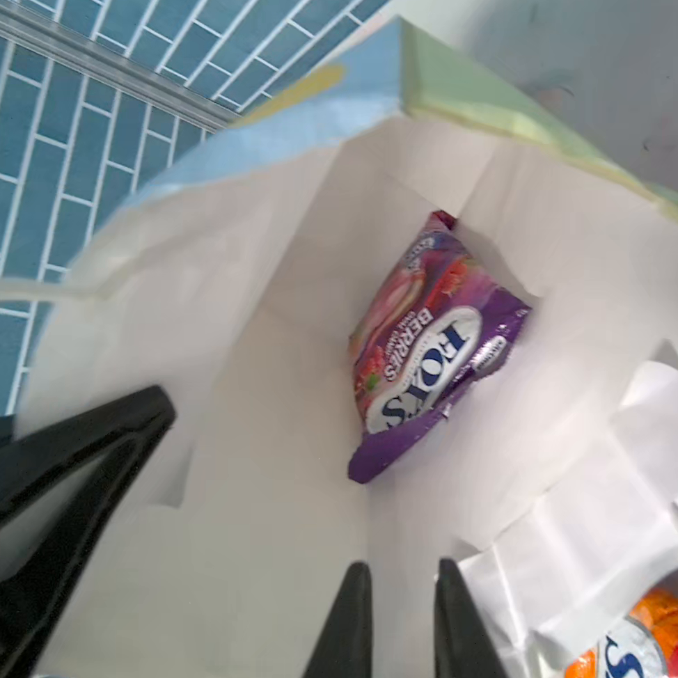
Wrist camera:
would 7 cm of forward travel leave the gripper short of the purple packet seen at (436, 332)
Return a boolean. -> true
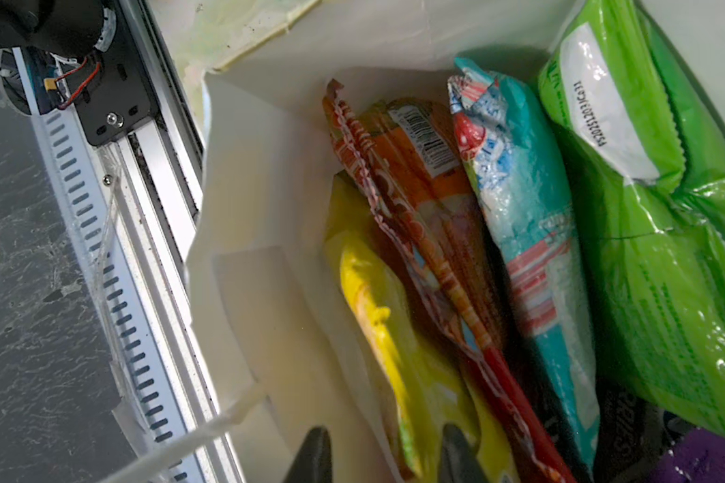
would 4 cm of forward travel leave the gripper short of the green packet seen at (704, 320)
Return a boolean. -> true
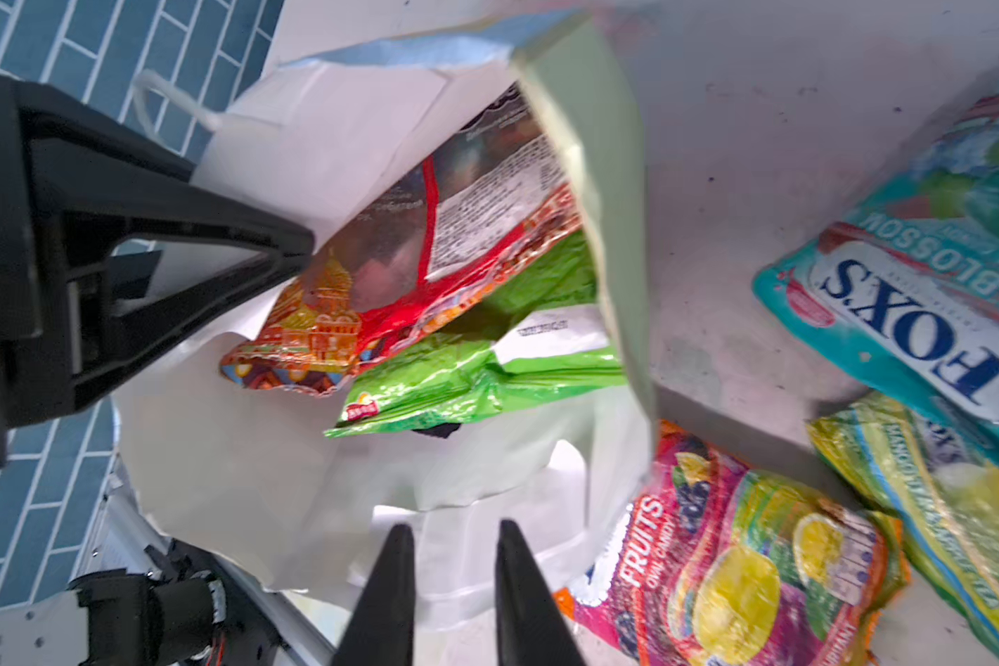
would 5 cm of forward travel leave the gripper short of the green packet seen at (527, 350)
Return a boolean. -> true
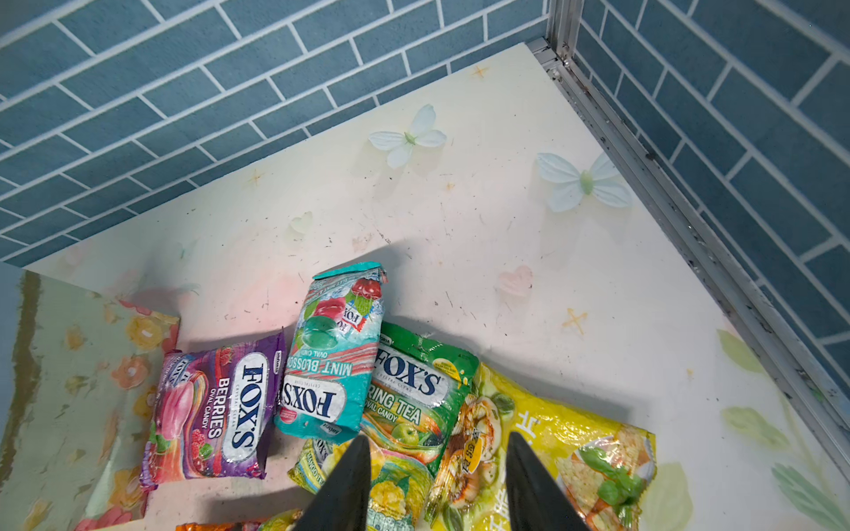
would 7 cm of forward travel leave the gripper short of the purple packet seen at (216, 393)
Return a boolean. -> true
